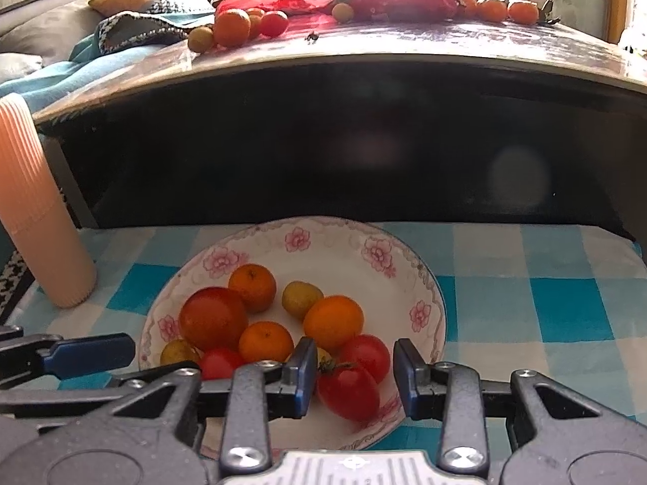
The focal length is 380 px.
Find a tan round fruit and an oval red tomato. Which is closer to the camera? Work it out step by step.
Tan round fruit: at (299, 295), depth ≈ 22.8 cm
Oval red tomato: at (347, 390), depth ≈ 16.4 cm
Compare the depths: 16.4 < 22.8
Closer: oval red tomato
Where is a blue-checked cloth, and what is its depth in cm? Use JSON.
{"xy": [564, 302], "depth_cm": 23.3}
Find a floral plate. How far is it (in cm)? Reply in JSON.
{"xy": [358, 261], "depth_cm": 26.1}
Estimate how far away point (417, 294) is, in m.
0.222
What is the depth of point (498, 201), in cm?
27.9
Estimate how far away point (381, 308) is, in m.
0.235
